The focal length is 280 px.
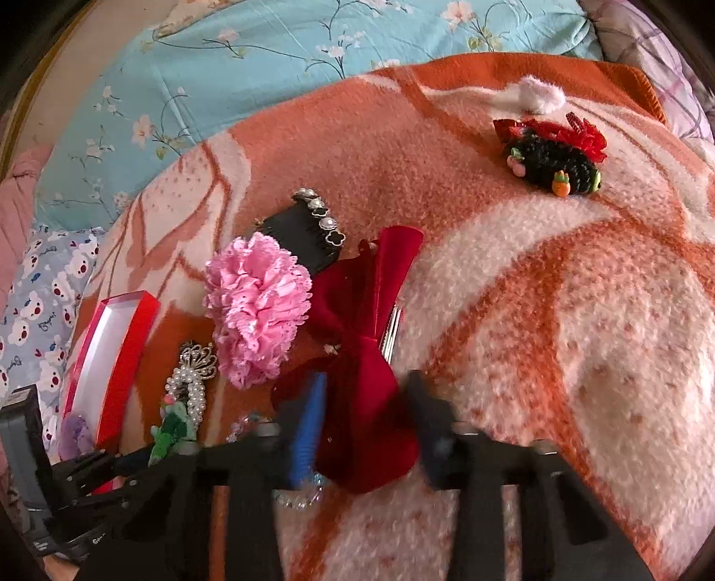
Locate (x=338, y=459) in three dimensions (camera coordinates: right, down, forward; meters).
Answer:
(-0.010, 0.061, 0.099)

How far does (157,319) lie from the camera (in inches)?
10.08

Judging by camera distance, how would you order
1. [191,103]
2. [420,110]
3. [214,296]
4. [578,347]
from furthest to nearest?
[191,103]
[420,110]
[214,296]
[578,347]

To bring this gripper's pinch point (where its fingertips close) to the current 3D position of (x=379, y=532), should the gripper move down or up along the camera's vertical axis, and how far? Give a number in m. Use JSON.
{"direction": "down", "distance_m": 0.055}

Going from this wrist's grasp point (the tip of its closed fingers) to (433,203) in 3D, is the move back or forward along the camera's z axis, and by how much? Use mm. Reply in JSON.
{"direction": "forward", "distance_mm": 41}

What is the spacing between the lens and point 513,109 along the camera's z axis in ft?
0.66

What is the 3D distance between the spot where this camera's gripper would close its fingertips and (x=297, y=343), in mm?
51

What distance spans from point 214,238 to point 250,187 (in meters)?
0.08

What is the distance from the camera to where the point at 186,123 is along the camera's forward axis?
319 mm

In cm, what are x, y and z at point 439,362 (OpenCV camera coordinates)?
(3.5, 2.5, 12.1)

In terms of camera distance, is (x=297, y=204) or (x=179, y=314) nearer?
(x=297, y=204)

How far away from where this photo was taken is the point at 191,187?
13.77 inches

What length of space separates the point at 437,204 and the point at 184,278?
11.37 inches

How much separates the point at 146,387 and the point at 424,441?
0.28 metres

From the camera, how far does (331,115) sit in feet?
0.98

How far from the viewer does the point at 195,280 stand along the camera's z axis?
27.5cm

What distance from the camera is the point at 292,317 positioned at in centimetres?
13.5

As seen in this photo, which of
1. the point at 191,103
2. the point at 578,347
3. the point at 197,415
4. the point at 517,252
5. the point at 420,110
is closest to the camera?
the point at 578,347

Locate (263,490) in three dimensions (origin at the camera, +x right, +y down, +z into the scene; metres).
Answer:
(-0.025, 0.045, 0.054)

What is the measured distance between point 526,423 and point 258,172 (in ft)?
1.24

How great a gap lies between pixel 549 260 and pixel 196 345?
0.28 metres

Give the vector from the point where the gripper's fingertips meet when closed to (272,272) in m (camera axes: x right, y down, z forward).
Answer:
(-0.048, -0.055, 0.008)

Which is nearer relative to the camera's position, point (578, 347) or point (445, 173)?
point (578, 347)

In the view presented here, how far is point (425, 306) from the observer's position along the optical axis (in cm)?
13.9

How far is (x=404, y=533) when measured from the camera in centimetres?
8.1

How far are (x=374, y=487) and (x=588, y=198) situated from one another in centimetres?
20.8

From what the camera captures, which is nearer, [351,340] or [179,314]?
[351,340]
